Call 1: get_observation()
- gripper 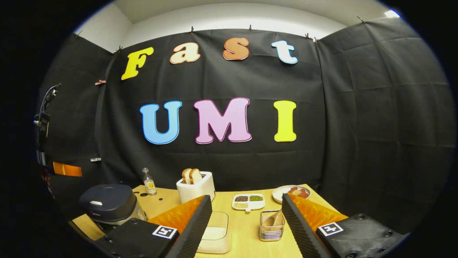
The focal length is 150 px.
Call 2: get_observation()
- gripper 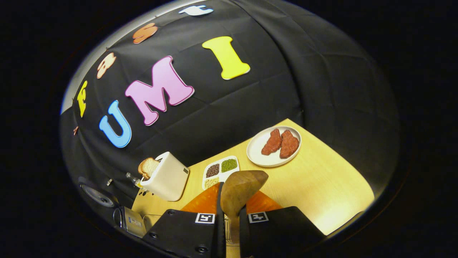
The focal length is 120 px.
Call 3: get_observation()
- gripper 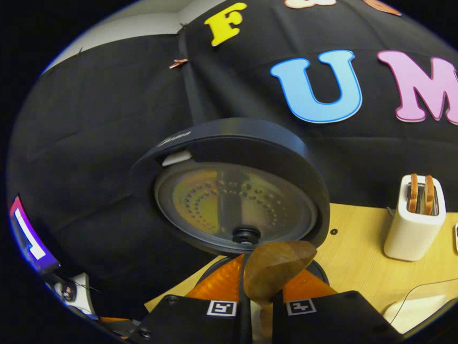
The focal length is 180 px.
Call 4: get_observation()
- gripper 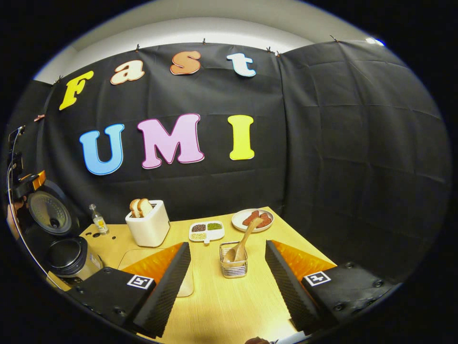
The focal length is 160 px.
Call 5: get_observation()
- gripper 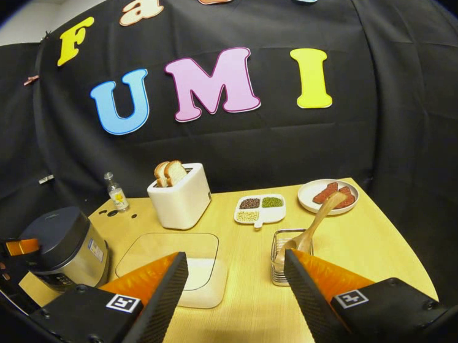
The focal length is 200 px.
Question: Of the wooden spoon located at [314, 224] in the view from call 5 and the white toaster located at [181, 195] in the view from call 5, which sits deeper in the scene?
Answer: the white toaster

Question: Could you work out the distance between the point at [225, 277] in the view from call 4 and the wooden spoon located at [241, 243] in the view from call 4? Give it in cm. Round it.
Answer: 14 cm

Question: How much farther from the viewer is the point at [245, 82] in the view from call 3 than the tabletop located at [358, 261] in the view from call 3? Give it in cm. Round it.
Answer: 28 cm

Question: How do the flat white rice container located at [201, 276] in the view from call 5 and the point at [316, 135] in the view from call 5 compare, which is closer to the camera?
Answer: the flat white rice container located at [201, 276] in the view from call 5

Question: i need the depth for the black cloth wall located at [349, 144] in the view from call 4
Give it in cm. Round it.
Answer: 73 cm

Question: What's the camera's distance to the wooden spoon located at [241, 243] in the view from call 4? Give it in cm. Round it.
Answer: 40 cm

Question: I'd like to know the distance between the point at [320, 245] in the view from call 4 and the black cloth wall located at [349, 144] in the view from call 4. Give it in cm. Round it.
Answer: 87 cm

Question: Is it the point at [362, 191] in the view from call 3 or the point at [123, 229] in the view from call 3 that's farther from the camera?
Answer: the point at [123, 229] in the view from call 3

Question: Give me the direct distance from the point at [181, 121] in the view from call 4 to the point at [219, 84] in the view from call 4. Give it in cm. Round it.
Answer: 40 cm

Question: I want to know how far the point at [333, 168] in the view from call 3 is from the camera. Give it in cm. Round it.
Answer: 57 cm

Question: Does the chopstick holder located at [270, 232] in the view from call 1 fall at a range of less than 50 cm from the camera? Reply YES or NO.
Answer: YES

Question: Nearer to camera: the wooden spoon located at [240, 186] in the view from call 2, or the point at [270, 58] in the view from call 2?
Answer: the wooden spoon located at [240, 186] in the view from call 2

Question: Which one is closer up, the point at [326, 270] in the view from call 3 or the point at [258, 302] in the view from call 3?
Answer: the point at [258, 302] in the view from call 3

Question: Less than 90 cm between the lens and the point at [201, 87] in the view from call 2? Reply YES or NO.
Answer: YES

